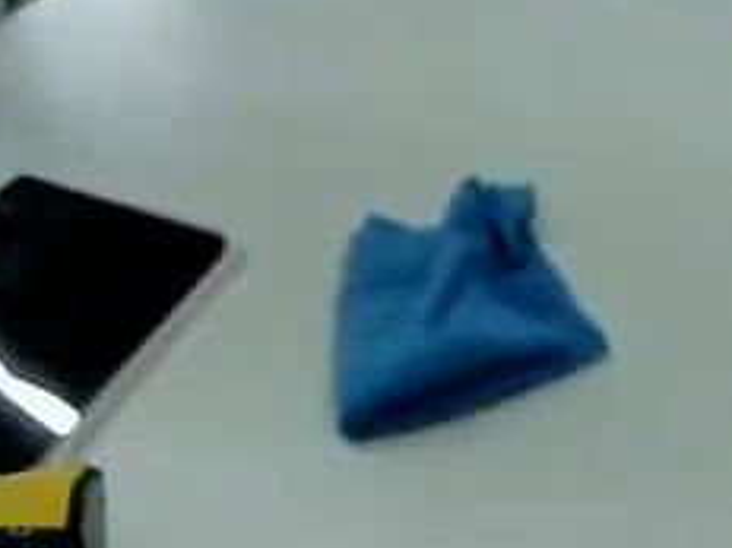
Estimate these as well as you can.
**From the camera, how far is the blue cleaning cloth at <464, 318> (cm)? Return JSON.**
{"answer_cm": 24.6}

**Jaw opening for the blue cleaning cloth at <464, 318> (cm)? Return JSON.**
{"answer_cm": 9.3}

